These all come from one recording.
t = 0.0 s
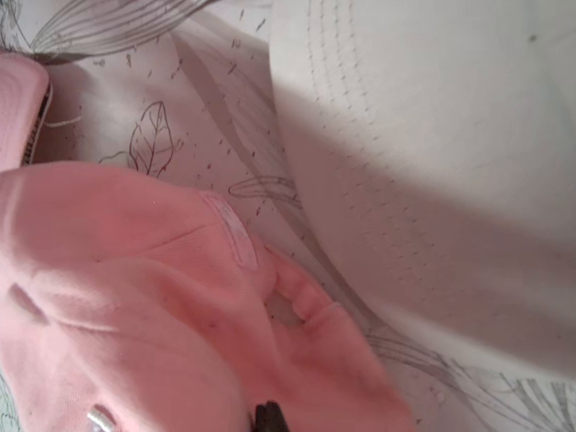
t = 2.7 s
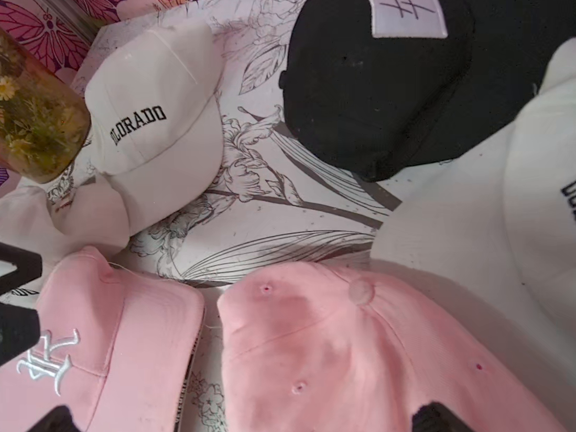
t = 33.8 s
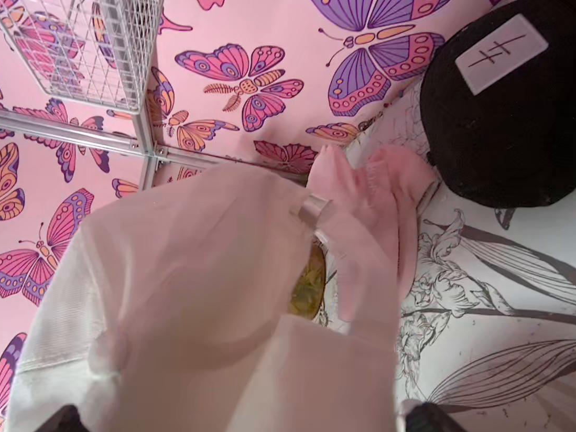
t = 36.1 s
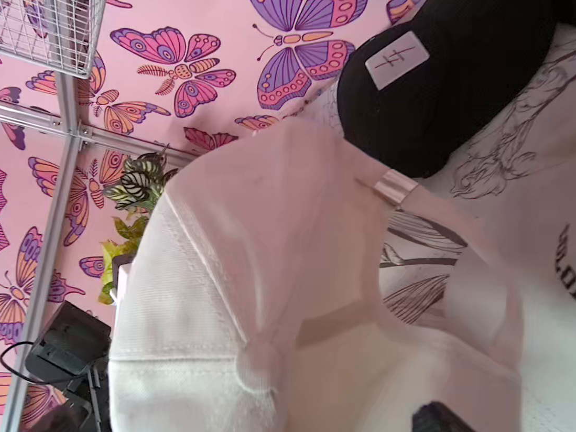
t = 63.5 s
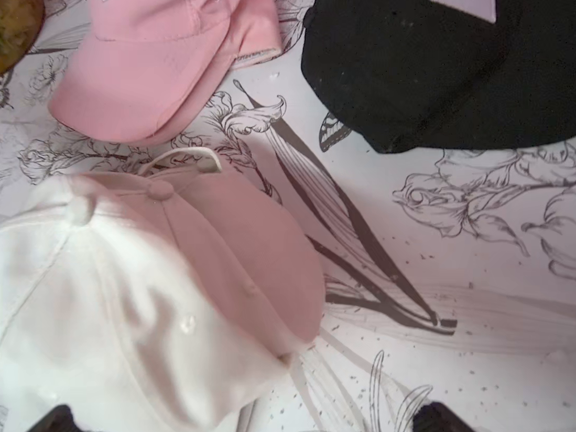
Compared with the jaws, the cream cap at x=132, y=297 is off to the left.
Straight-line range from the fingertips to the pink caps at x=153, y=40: 28.0cm.
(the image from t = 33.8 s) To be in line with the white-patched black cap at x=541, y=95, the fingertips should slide 19.7cm right.
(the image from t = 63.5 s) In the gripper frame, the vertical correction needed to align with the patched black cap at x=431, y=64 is 7.4cm up.
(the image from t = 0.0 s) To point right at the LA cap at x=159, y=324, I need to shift 2.2cm left and 2.8cm up.
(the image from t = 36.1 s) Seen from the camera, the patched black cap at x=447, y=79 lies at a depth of 31.1cm.
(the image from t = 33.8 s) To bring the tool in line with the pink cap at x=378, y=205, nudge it right.
